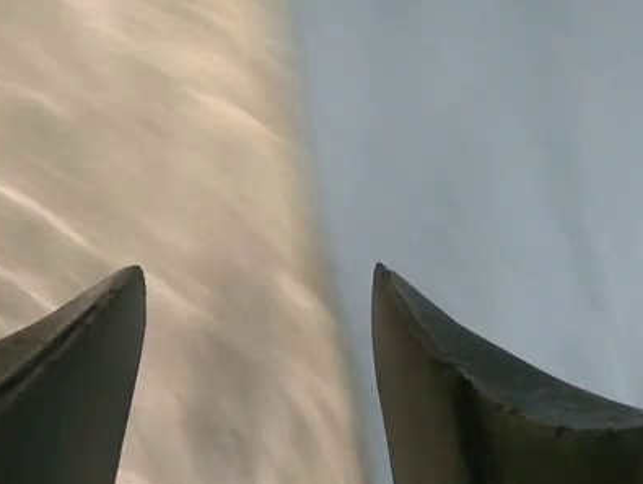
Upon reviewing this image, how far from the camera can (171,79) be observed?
8.78 inches

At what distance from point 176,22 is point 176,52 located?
0.011 meters

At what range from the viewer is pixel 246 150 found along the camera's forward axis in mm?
234

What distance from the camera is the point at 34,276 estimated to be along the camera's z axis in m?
0.236

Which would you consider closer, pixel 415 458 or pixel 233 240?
pixel 415 458

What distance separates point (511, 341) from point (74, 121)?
0.191 m

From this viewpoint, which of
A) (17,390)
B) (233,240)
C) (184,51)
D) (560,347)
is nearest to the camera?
(17,390)

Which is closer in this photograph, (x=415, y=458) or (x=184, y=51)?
(x=415, y=458)

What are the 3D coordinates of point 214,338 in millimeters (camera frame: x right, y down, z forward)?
(-42, 38, 252)

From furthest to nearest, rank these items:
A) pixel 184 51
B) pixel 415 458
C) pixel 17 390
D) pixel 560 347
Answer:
pixel 560 347
pixel 184 51
pixel 415 458
pixel 17 390

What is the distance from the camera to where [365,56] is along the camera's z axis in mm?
230

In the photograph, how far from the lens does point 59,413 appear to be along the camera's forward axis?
0.092 metres

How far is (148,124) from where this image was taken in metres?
0.226

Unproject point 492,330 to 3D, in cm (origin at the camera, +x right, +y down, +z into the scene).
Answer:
(6.9, 3.5, 26.6)

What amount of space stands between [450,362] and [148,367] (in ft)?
0.605

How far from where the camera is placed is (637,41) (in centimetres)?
24.2

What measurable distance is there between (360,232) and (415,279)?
3.0 centimetres

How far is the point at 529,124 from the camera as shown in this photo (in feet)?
0.804

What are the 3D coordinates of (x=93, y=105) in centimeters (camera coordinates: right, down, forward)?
(-8.2, -4.9, 22.2)

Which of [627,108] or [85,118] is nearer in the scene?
[85,118]

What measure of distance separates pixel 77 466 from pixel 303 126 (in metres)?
0.158

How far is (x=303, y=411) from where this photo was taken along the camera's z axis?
0.873ft

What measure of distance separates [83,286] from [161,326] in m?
0.034
